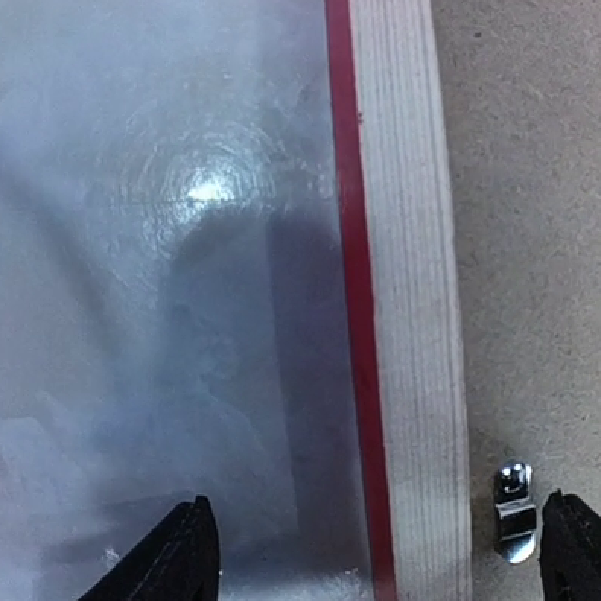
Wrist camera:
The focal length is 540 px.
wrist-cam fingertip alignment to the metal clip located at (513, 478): Right 2.7 cm / up 0.4 cm.
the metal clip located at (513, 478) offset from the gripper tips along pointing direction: 0.8 cm.
